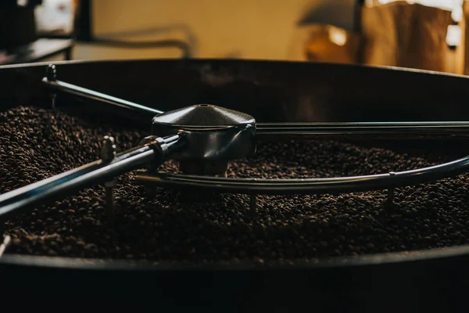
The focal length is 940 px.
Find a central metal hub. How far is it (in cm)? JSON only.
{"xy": [208, 137], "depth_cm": 173.6}
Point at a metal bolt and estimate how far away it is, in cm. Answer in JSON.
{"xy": [110, 184], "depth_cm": 148.9}
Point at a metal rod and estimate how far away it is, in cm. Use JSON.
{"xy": [92, 94], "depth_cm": 207.8}
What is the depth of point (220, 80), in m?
2.469
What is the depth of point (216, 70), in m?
2.487
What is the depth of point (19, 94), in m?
2.334
